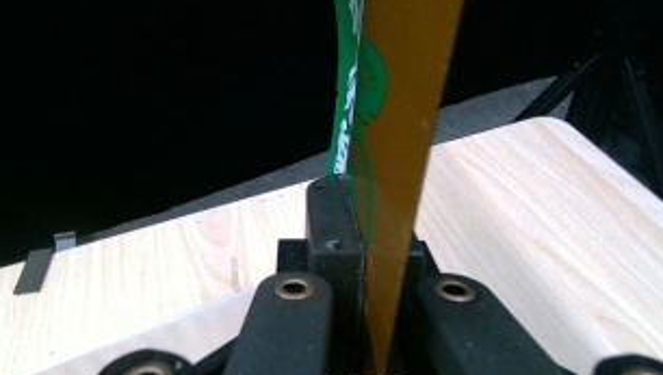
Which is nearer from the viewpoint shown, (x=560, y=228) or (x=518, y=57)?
(x=560, y=228)

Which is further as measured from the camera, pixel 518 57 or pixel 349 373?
pixel 518 57

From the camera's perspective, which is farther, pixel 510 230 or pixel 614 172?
pixel 614 172

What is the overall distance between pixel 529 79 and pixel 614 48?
23.4 centimetres

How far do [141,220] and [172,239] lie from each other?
68.9 centimetres

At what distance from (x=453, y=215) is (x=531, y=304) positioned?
95 millimetres

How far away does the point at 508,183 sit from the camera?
434 mm

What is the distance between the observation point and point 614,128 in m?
1.363

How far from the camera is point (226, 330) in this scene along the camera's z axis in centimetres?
26.3

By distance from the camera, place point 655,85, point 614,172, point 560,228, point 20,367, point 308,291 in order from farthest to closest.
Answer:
point 655,85, point 614,172, point 560,228, point 20,367, point 308,291

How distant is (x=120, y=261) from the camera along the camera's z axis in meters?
0.394

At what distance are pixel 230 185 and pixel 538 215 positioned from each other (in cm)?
74.8

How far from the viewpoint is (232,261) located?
0.387 metres

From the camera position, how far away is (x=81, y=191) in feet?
3.060

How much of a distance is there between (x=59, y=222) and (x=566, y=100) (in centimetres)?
138.9

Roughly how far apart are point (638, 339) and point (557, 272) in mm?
63

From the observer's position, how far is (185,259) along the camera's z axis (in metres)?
0.391

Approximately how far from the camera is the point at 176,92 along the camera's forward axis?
2.845 feet

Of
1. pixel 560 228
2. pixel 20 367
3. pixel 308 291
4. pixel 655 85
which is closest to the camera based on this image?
pixel 308 291

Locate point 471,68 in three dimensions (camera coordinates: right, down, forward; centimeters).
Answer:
(36.7, -31.6, 126.5)

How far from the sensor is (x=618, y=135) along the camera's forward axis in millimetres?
1349

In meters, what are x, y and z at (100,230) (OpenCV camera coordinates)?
(-0.516, 0.097, 1.019)

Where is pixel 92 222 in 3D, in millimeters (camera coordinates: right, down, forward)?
(-524, 76, 996)
